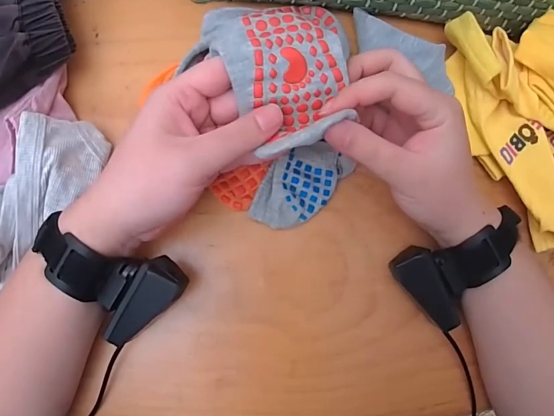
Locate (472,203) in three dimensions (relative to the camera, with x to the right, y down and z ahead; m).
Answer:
(0.132, -0.001, 0.257)

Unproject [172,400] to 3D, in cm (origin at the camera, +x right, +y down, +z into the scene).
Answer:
(-7.9, 15.3, 29.4)

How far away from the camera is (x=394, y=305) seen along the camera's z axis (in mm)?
316

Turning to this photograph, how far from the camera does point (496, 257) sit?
0.842 ft

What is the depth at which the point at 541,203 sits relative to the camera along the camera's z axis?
0.295 metres

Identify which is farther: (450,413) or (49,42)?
(450,413)

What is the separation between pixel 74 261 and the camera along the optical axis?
0.753ft

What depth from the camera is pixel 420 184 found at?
0.812 ft

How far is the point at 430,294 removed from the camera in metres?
0.290

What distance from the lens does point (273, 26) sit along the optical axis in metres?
0.241

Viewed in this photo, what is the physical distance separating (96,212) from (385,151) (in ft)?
0.578

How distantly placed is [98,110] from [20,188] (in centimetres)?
9.7

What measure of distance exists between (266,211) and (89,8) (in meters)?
0.257

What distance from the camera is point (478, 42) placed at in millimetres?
289

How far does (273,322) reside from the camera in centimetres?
30.9

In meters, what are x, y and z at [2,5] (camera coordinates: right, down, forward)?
(-0.225, -0.163, 0.255)

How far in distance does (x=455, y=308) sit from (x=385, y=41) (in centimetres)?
21.4

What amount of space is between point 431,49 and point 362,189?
126 mm

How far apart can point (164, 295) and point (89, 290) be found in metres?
0.049
